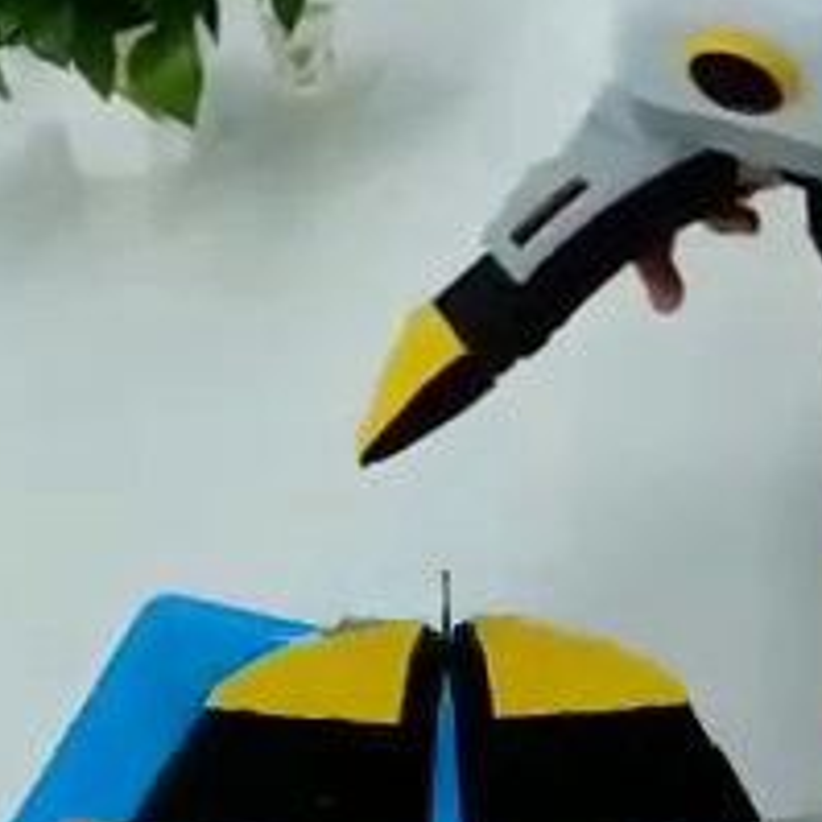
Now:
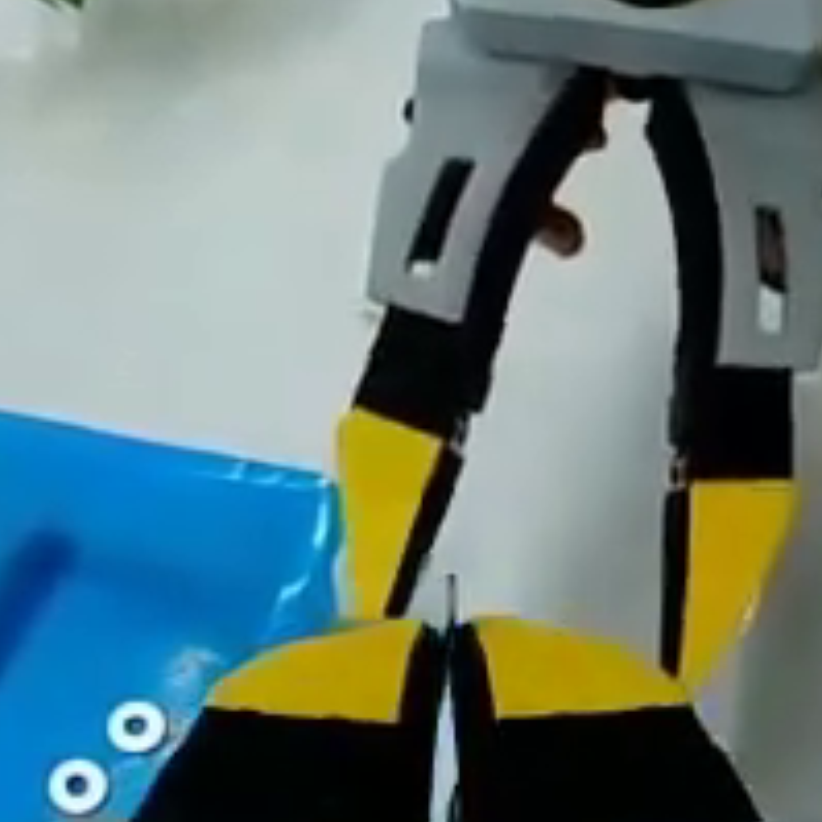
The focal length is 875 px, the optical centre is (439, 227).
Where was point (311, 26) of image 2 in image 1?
[419, 128]
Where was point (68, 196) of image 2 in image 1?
[201, 326]
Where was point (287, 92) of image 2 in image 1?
[404, 207]
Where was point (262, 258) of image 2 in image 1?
hidden
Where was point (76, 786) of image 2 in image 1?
out of view
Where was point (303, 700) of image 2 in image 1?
on the gripper
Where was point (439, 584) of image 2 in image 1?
hidden
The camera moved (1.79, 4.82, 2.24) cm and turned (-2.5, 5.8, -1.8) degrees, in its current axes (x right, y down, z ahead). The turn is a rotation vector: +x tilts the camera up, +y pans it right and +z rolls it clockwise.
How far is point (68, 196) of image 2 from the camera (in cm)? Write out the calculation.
In image 1: (201, 326)
Lens distortion: too large to triangulate
Depth by eye ~ 45.4 cm
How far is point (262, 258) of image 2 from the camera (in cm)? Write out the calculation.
In image 1: hidden, so can't triangulate
Depth by eye ~ 39.9 cm
